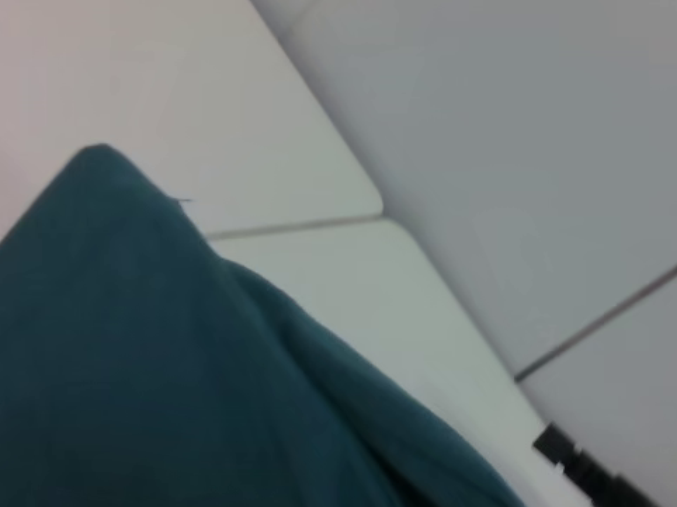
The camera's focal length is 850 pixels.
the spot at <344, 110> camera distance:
761 millimetres.
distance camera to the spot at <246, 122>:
663 millimetres.
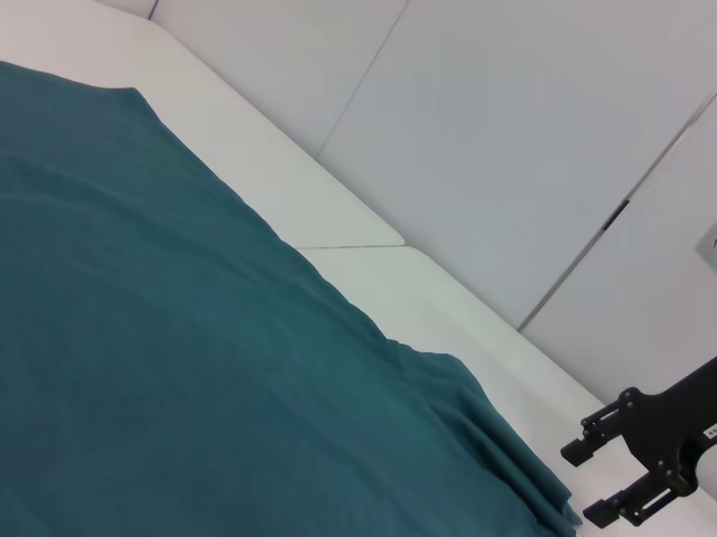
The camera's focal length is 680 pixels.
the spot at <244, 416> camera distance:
408 millimetres.
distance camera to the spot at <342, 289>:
654 millimetres.
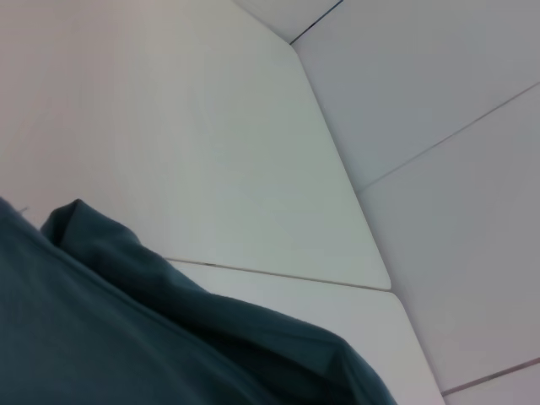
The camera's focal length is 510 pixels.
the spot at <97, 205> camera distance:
457 millimetres.
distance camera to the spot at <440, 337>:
844 millimetres.
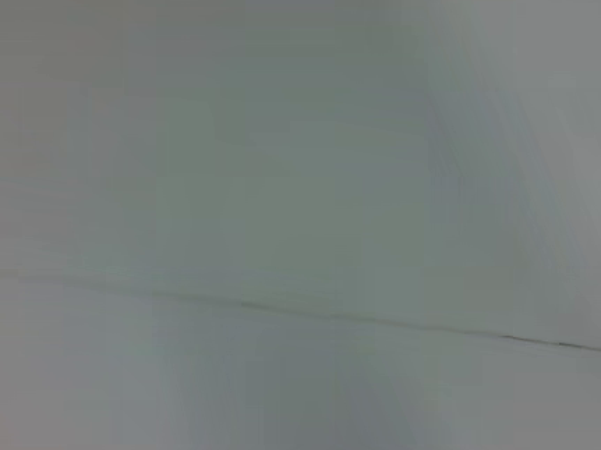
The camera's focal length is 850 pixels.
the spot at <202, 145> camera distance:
420 millimetres.
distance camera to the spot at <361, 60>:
572 millimetres.
